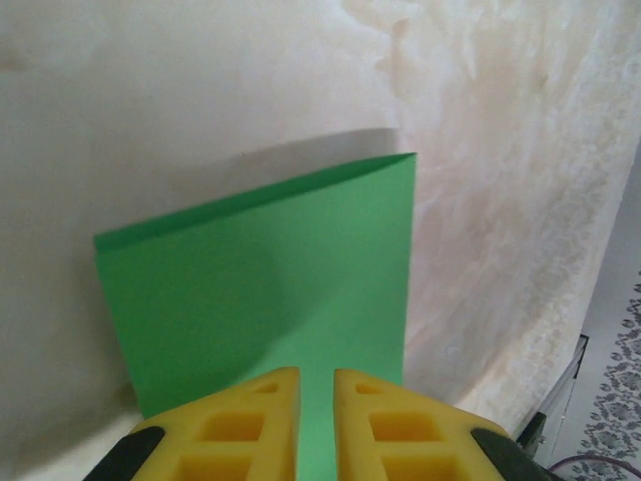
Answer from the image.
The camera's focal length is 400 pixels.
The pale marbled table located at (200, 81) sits 3.2 inches from the camera.
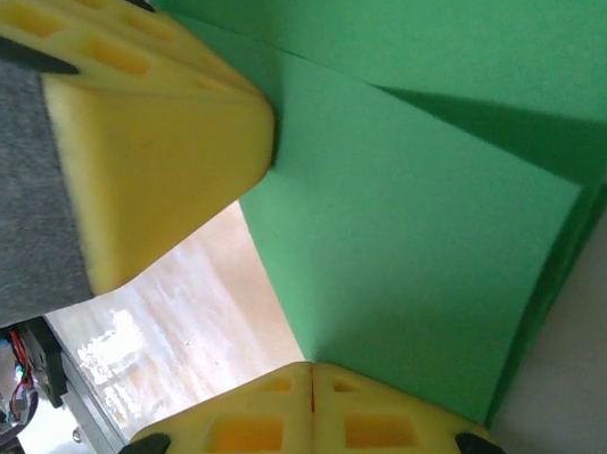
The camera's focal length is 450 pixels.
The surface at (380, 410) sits 2.8 inches from the camera.
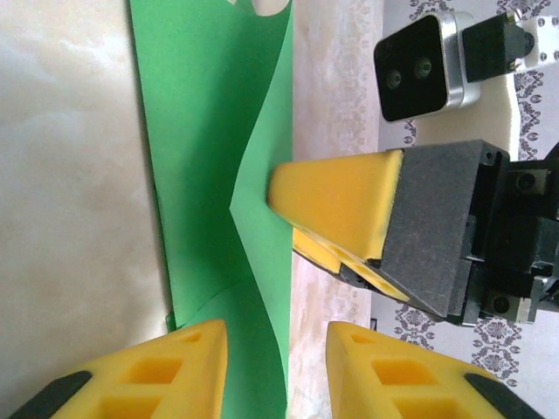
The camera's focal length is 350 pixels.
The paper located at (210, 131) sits 4.5 inches from the camera.
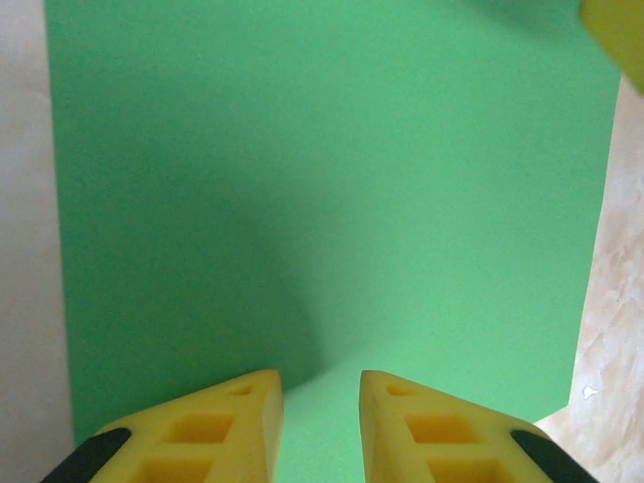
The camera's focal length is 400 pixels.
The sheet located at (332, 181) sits 3.7 inches from the camera.
